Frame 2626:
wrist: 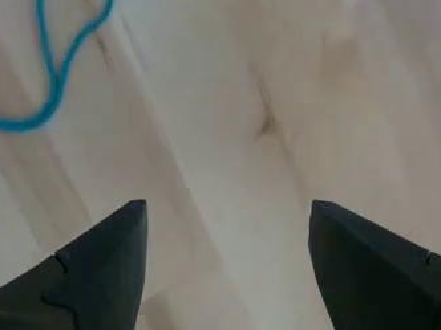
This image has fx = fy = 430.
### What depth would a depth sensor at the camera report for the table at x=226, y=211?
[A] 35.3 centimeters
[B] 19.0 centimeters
B

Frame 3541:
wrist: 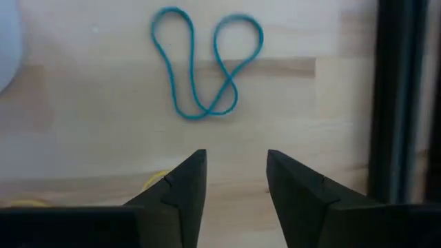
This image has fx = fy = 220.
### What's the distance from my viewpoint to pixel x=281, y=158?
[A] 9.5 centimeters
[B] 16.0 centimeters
A

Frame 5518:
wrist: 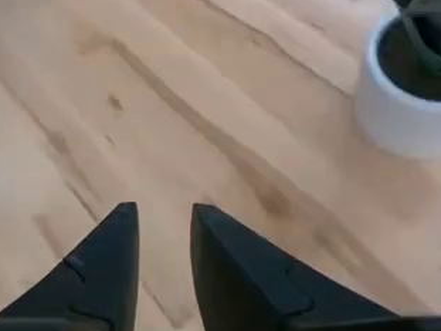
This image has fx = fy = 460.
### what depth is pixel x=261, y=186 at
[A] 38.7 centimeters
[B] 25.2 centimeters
A

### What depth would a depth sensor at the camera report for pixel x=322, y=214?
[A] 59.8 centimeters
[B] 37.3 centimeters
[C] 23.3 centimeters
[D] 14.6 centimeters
B

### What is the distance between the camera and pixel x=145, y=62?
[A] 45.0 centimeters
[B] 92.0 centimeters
A

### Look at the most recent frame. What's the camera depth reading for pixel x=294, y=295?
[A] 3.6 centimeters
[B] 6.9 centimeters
B

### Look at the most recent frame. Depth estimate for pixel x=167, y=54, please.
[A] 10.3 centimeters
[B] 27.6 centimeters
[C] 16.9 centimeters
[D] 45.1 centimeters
D

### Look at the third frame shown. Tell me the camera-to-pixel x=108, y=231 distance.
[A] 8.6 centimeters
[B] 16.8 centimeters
A

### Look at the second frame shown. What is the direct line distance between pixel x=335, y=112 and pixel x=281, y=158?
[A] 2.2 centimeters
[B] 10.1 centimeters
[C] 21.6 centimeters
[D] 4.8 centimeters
B

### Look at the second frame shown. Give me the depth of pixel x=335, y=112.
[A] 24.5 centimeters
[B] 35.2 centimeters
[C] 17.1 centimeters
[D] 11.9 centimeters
C

